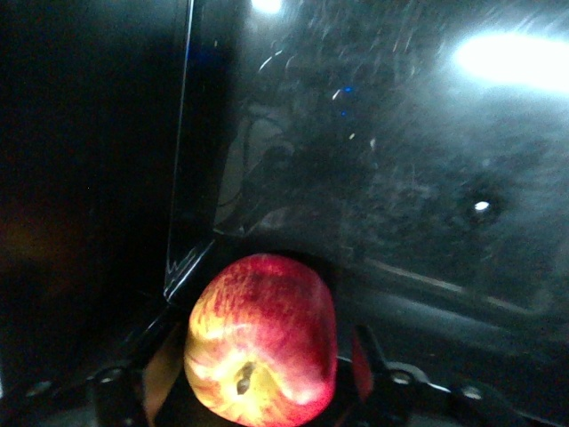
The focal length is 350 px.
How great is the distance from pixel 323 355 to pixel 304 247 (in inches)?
2.35

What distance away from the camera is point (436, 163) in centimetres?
15.4

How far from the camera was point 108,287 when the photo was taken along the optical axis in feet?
0.52

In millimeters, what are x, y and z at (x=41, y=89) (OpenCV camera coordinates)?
(-68, -36, 95)

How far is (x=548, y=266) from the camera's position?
6.25 inches

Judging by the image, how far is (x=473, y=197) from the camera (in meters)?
0.16

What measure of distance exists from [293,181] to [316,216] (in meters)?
0.02

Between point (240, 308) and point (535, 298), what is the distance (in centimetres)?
14.2

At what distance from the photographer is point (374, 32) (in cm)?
14.0

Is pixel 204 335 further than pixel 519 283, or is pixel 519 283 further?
pixel 519 283

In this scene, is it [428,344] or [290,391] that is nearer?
[290,391]

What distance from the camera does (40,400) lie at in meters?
0.10

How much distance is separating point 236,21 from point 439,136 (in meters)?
0.10

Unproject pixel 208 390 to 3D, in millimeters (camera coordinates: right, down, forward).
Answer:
(-33, 71, 142)

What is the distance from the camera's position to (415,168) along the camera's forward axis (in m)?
0.16

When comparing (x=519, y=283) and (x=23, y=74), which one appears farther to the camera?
(x=519, y=283)

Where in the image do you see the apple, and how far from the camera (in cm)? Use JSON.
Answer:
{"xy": [258, 342], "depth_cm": 13.4}

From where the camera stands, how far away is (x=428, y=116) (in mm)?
148
